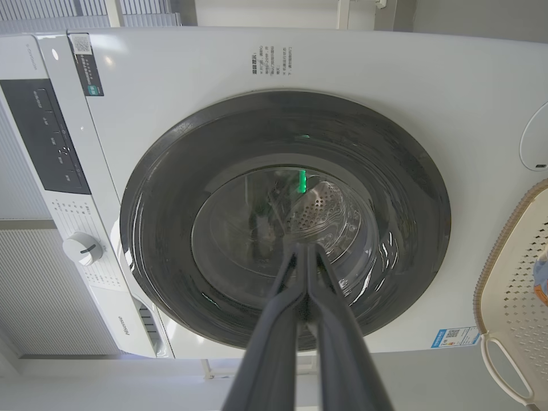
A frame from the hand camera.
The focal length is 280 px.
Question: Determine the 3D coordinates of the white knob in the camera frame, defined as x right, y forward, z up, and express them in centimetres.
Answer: [-31.7, 40.2, -6.4]

